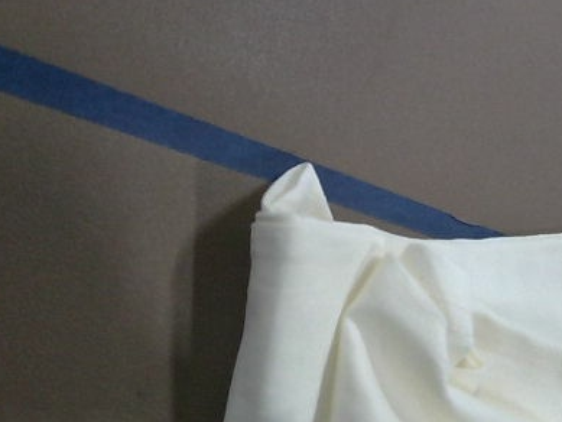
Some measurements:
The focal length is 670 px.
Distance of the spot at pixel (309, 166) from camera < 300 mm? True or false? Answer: true
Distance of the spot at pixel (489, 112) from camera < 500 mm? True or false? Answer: true
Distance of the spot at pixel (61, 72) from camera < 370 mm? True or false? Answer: true
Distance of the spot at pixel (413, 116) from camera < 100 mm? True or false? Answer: false
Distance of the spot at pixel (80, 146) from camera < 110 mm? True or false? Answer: false
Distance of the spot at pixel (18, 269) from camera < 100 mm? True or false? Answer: false
